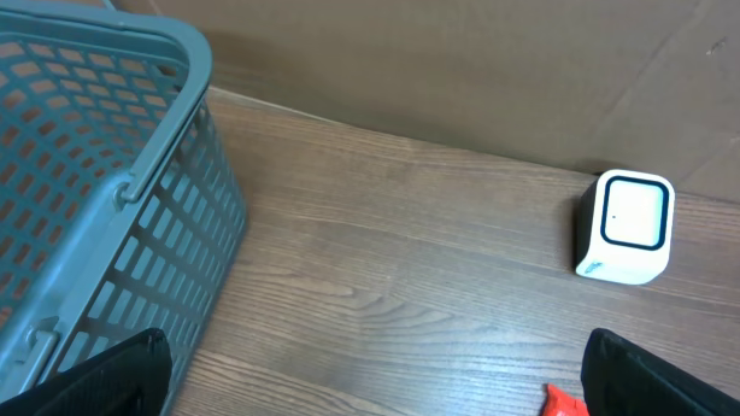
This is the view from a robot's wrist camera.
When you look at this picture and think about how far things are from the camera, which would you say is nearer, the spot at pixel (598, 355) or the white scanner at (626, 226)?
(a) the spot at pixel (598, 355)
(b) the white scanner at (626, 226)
a
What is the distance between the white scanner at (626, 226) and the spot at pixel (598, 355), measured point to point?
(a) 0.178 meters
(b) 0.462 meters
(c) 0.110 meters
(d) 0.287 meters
b
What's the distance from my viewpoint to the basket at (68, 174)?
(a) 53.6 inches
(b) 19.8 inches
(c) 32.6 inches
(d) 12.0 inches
b
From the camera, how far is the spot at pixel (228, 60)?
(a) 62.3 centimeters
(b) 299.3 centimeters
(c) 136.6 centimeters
a
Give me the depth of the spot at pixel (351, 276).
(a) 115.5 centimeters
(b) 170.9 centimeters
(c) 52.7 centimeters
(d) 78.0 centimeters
c
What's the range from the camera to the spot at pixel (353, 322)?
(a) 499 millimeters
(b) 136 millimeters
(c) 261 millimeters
a
